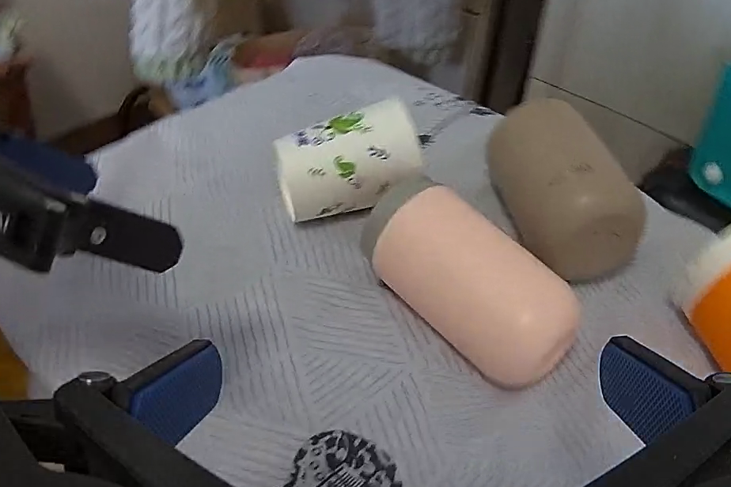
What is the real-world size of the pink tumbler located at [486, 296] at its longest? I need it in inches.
4.8 inches.

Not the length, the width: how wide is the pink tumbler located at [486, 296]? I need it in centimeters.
5.9 centimeters.

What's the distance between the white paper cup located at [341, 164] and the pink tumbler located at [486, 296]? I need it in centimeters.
12.1 centimeters.

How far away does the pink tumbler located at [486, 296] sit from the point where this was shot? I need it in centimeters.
27.6 centimeters.

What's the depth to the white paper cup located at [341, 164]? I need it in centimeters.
34.2 centimeters.

